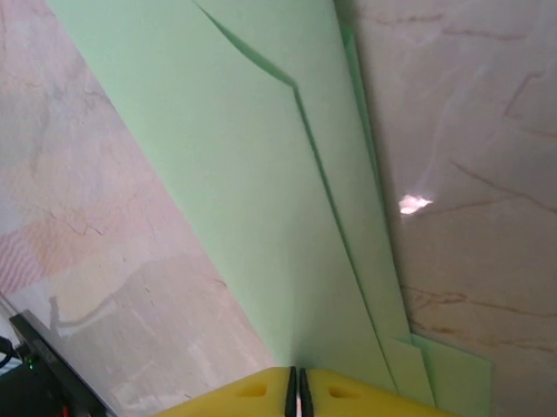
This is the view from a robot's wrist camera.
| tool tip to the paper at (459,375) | 0.039 metres |
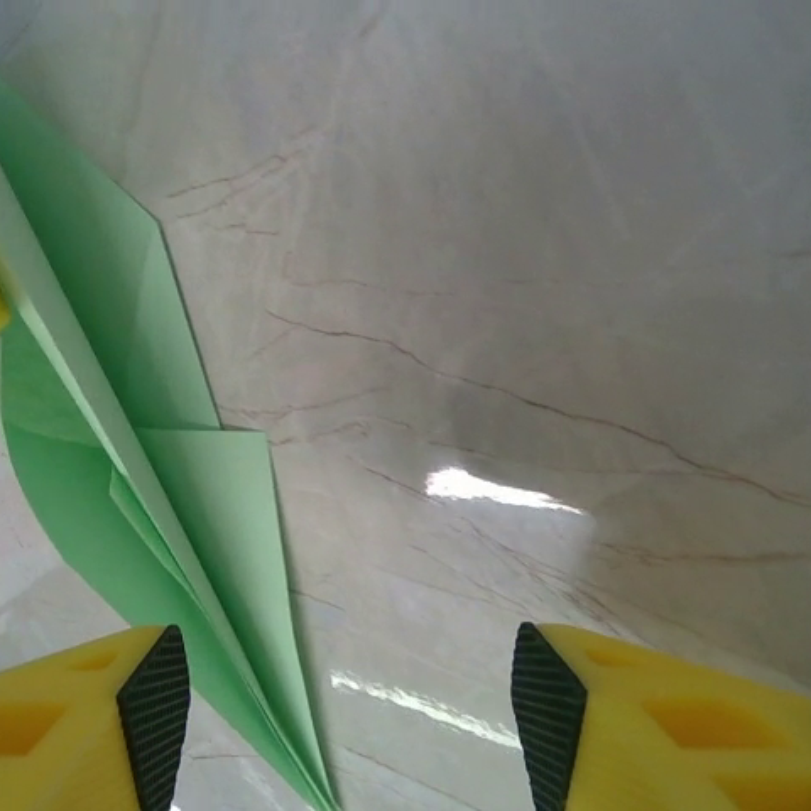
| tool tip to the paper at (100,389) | 0.090 metres |
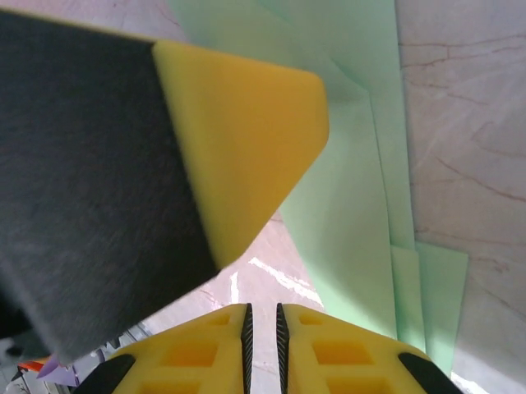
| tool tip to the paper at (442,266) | 0.050 metres |
